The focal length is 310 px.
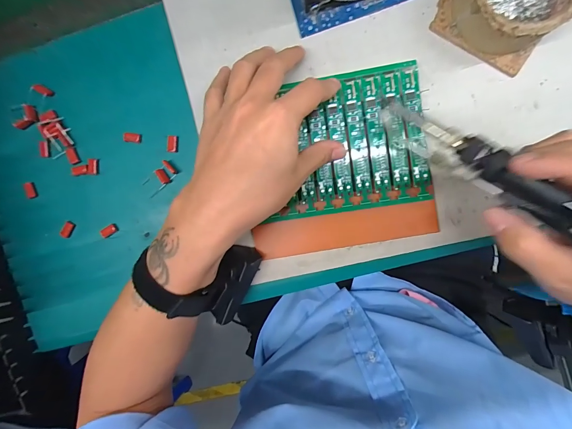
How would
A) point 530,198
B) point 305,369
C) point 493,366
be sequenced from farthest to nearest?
point 305,369 > point 493,366 > point 530,198

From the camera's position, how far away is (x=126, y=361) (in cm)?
25.4

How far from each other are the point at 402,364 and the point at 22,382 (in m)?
0.39

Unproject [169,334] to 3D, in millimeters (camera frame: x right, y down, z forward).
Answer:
(-102, 104, 269)

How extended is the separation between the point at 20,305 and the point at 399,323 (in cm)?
43.3

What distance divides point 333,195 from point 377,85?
0.10 metres

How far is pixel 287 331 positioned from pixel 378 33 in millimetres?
419

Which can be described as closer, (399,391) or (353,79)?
(353,79)

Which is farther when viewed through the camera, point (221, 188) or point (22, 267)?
point (22, 267)

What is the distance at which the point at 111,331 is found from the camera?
250 millimetres

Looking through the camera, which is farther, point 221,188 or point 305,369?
point 305,369

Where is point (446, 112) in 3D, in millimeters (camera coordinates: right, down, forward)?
(146, -92, 281)

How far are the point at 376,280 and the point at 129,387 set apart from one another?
0.34 meters

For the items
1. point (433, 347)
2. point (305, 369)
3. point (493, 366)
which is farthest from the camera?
point (305, 369)

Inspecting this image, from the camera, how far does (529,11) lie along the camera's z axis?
26.3 centimetres

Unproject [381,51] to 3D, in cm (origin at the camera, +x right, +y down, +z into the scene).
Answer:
(8.6, -14.5, 27.7)

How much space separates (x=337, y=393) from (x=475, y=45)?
14.21 inches

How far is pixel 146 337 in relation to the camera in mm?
254

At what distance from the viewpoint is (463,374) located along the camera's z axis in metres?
0.30

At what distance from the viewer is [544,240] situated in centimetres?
18.8

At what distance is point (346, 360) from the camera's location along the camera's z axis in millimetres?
361

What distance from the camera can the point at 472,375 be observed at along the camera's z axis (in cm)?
30.0

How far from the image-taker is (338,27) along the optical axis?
28.4cm
